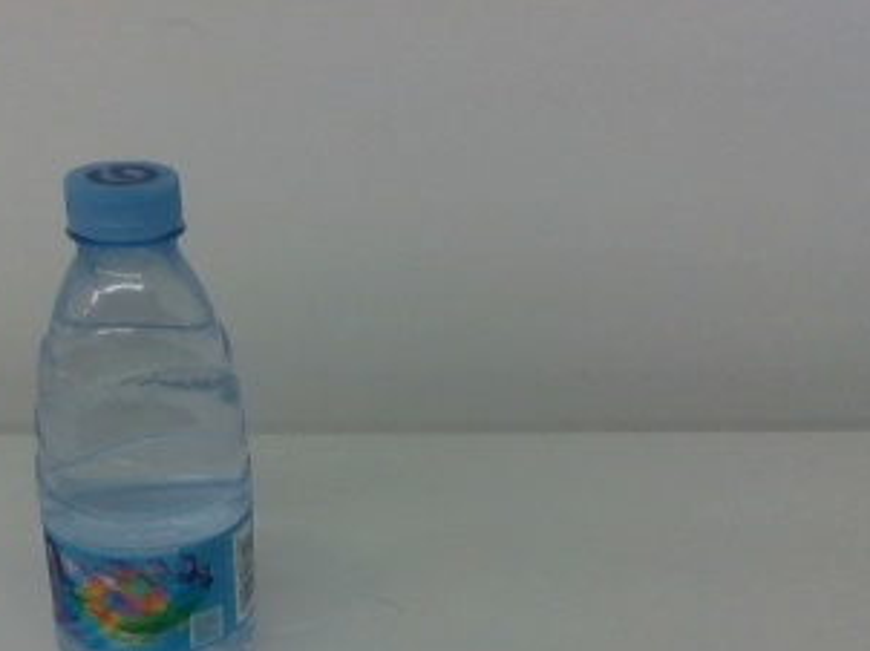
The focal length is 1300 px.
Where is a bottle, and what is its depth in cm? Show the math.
Position in the image: (139, 416)
Edges: (38, 437), (243, 427)
Apparent size = √((243 − 38)² + (437 − 427)²) = 205 px
Actual size ≈ 5.9 cm
Depth = focal length × actual size / apparent size = 1300 × 5.9 / 205 = 37.4 cm
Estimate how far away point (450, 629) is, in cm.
46.7
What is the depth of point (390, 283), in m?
0.611
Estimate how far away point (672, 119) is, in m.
0.576
